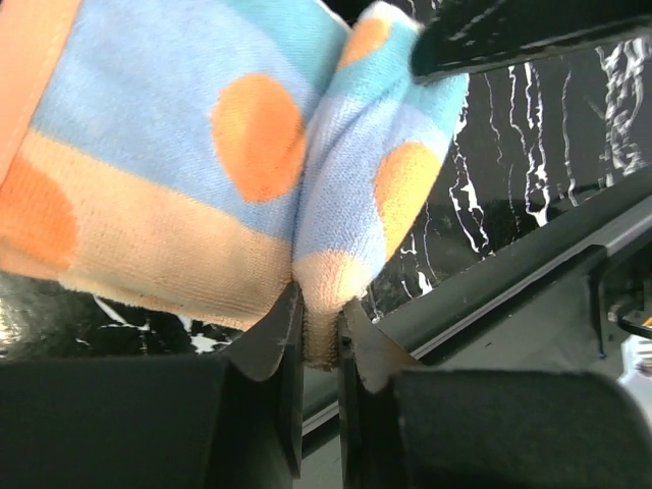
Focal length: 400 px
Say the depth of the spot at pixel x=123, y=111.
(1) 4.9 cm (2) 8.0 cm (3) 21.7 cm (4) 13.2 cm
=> 4
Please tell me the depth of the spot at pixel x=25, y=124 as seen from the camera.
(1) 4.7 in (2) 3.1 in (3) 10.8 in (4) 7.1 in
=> 1
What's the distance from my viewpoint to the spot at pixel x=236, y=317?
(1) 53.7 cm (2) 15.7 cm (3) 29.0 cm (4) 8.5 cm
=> 2
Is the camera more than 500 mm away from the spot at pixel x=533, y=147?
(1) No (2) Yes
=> 1
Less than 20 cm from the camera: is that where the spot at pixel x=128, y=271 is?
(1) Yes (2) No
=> 1
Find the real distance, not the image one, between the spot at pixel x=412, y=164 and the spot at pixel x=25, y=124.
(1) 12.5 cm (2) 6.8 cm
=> 1
